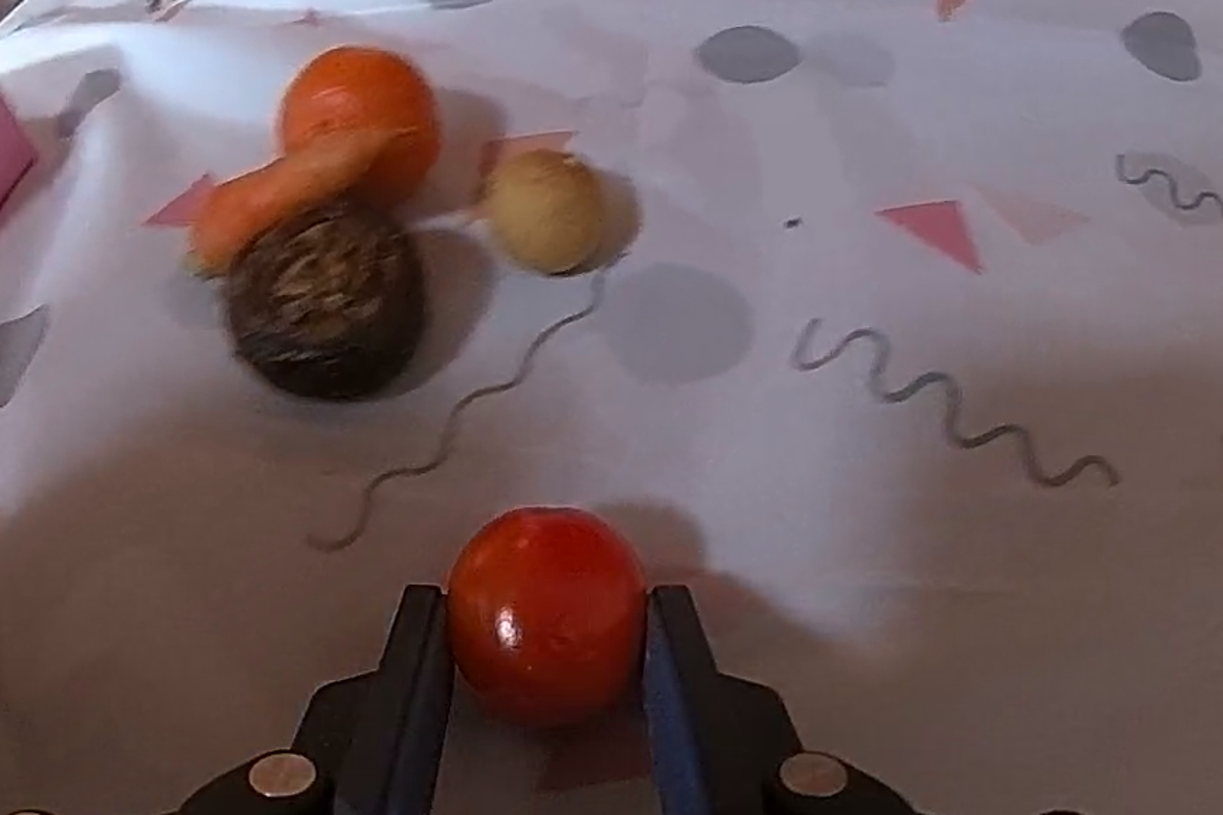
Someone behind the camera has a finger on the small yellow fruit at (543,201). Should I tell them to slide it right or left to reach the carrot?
Left.
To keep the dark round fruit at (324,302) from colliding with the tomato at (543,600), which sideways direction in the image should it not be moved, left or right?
Right.
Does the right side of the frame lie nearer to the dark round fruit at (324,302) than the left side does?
No.
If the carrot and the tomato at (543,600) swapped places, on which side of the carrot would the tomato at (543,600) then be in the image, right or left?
Left.
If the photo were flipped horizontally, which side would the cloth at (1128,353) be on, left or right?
Left.
